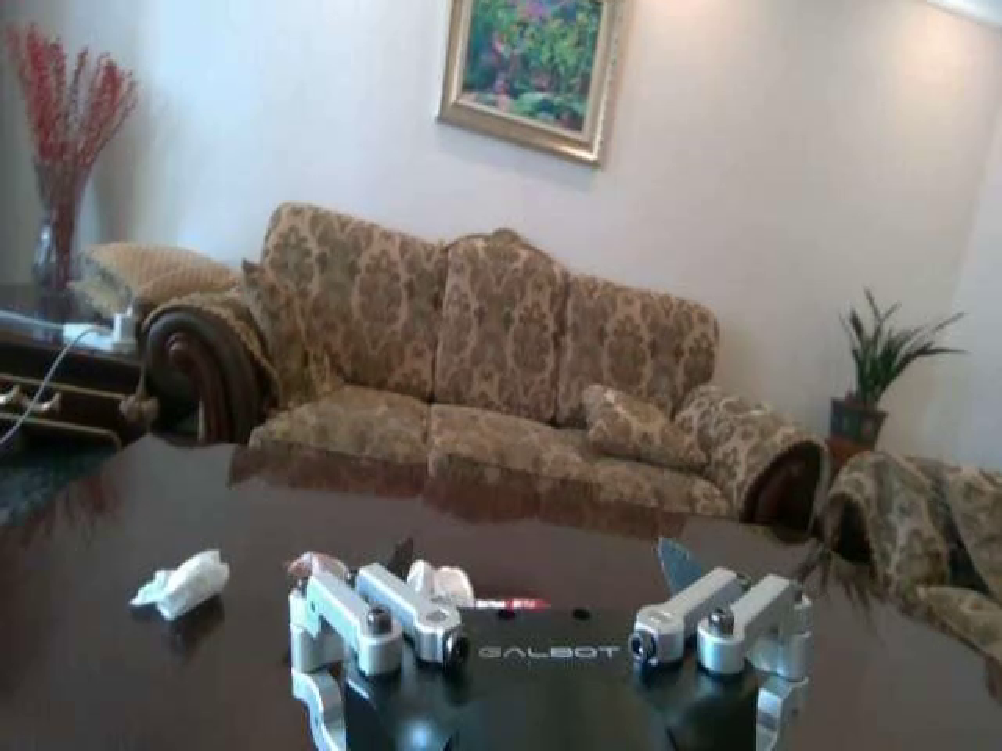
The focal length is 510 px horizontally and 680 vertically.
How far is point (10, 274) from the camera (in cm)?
213.1
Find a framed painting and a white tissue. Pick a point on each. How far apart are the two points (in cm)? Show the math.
Framed painting: at (529, 63), depth ≈ 232.9 cm
White tissue: at (182, 587), depth ≈ 60.9 cm
Gap in the image plane ≈ 137.6 cm
Depth gap = 232.9 - 60.9 = 172.0 cm
Distance = √(gap in the image plane² + depth gap²) = √(137.6² + 172.0²) = 220.3 cm
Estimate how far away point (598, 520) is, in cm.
116.3
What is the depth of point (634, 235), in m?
2.52
